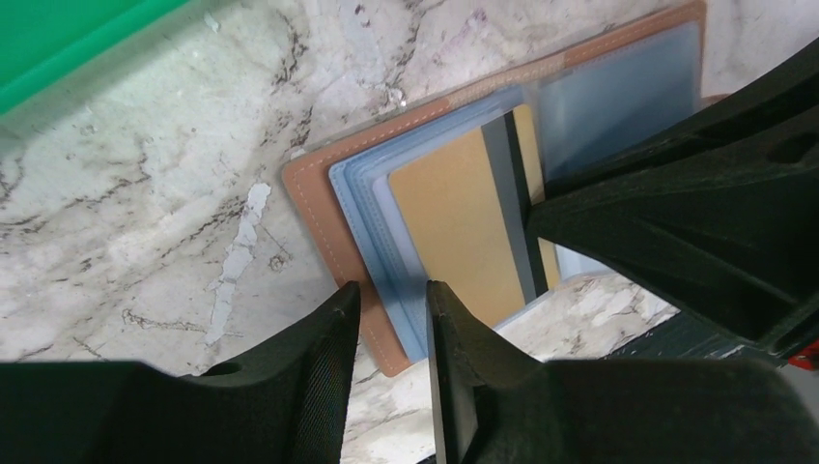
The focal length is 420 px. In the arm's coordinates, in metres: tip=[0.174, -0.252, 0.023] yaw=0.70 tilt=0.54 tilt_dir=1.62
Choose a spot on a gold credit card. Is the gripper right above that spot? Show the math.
Gold credit card: pixel (449, 222)
Where the gripper would land: (388, 282)
Error right in the image ≈ 0.022 m
Error up in the image ≈ 0.020 m
Image right, in the arm's axes = (cos(yaw), sin(yaw)) = (cos(0.70), sin(0.70)) = (0.765, 0.644)
Image up, in the arm's axes = (-sin(yaw), cos(yaw)) = (-0.644, 0.765)
Move = error right · image right + error up · image up = 0.022 · (0.765, 0.644) + 0.020 · (-0.644, 0.765) = (0.004, 0.029) m
Target = tip + move = (0.174, -0.252) + (0.004, 0.029) = (0.178, -0.223) m
Distance to move = √(0.004² + 0.029²) = 0.029 m
Lined up (within 0.02 m)? 0.029 ≥ 0.02, so no
